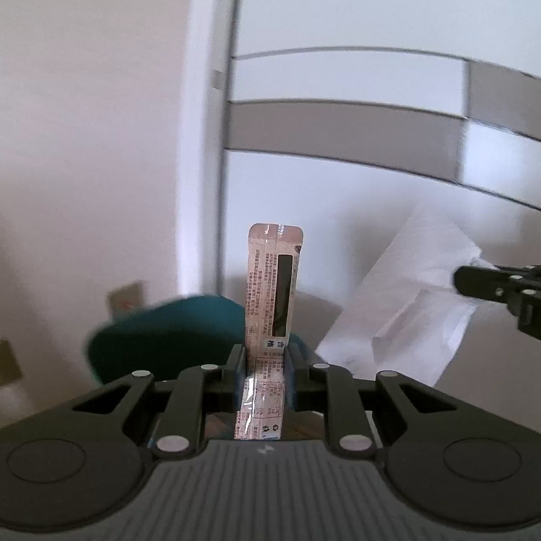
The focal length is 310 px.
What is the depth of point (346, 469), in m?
0.053
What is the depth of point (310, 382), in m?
0.095
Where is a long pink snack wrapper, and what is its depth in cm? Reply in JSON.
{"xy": [274, 287], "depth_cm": 11.9}
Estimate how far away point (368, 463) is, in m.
0.054
